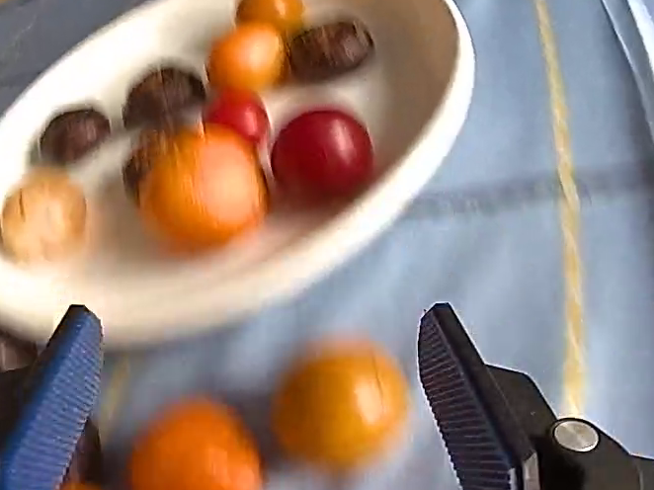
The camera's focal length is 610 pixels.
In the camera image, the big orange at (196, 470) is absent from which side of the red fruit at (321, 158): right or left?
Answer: right
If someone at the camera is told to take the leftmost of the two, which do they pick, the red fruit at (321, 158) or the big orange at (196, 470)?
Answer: the big orange
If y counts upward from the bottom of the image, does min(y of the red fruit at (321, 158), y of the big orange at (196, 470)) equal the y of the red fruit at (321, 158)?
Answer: no
